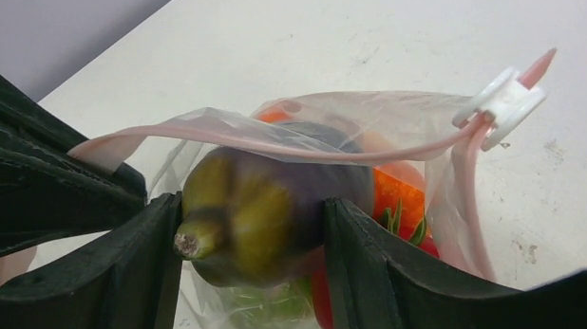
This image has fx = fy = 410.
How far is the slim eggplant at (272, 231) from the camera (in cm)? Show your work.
Physical size ≈ 4.0 cm
Edge pixels: (265, 287), (282, 161)
Apparent size = √((282 - 265)² + (287 - 161)²) = 127 px
Depth = focal length · physical size / apparent size = 410 · 4.0 / 127 = 12.9 cm
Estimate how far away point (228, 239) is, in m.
0.118
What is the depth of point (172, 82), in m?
0.495
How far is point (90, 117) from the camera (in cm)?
49.9
